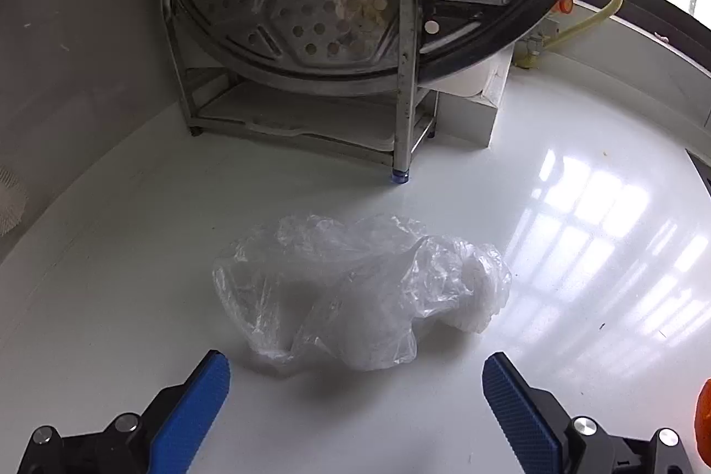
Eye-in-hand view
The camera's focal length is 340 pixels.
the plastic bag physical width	6.3 cm.
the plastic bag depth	14.3 cm.
